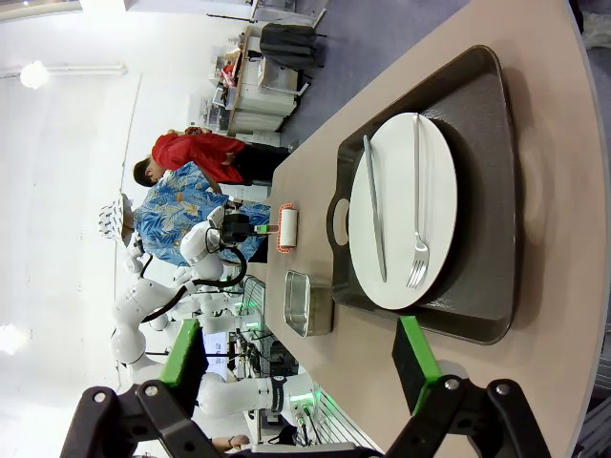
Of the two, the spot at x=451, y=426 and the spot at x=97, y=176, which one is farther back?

the spot at x=97, y=176

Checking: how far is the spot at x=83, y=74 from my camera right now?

approx. 3.93 m

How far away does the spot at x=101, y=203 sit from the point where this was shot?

approx. 4.12 m

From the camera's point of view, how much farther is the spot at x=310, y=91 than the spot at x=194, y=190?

approx. 2.04 m

